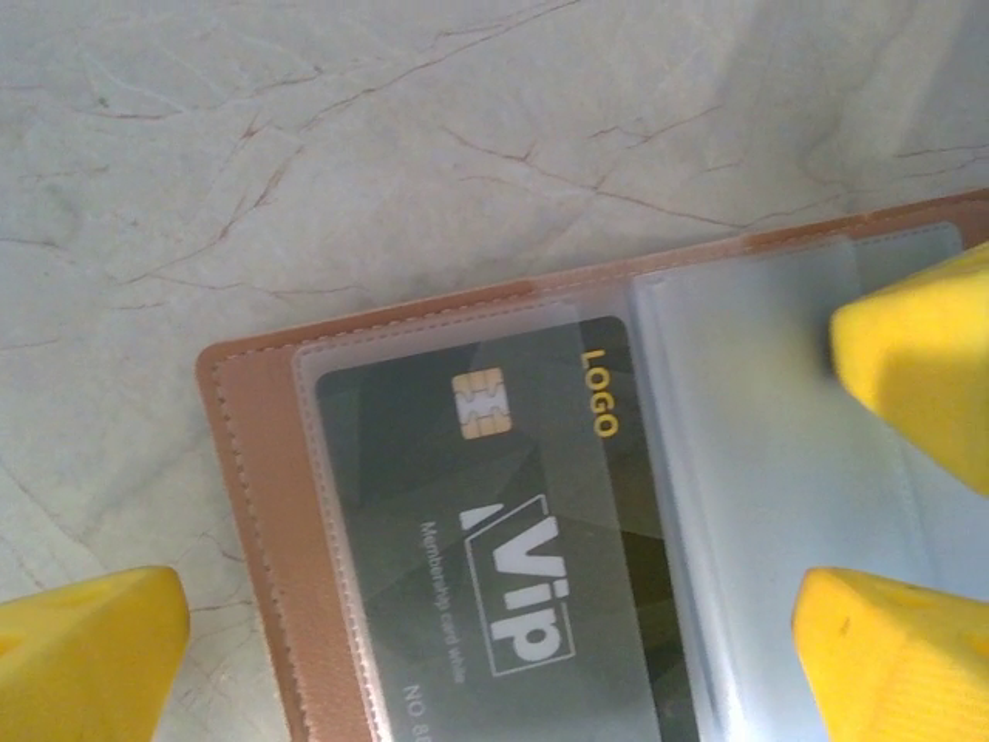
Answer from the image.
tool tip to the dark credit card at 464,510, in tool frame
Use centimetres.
0.5 centimeters left, 0.3 centimeters up, 1.9 centimeters forward

